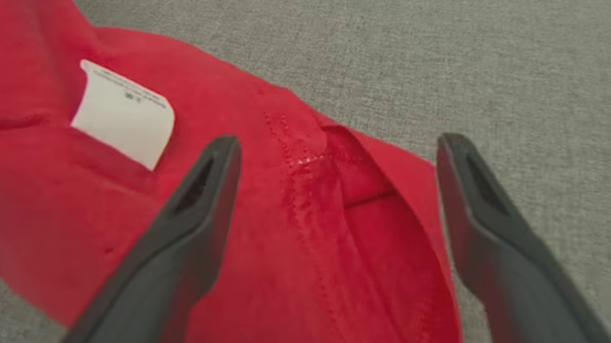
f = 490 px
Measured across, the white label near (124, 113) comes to 1.0 inches.
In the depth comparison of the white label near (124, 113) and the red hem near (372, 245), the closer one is the white label.
